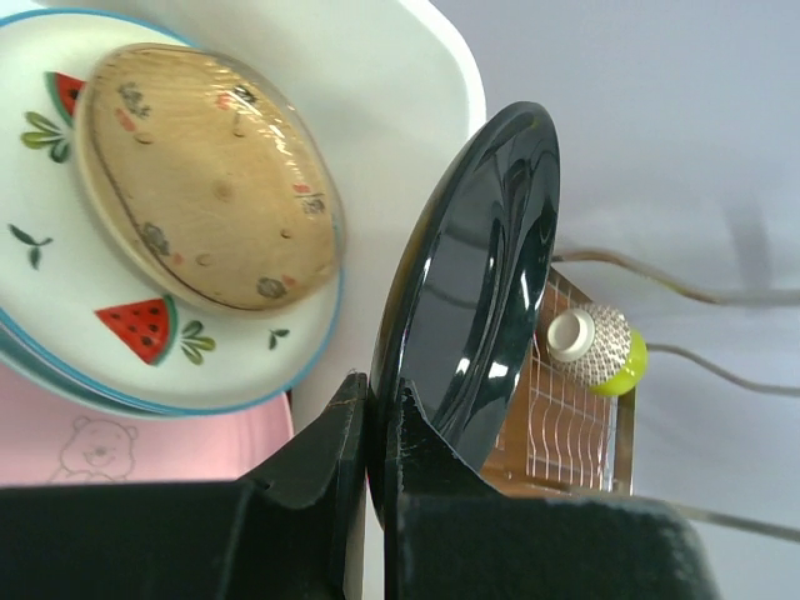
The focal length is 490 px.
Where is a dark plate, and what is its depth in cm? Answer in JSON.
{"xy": [481, 275], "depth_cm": 18.9}
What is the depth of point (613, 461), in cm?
81.0
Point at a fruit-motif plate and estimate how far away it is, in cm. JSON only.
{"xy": [150, 338], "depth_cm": 21.7}
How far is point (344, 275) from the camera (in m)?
0.32
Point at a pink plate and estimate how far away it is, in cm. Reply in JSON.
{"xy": [125, 438], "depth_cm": 23.4}
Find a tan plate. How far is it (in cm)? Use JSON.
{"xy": [206, 175], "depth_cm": 25.6}
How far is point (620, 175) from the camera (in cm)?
45.9
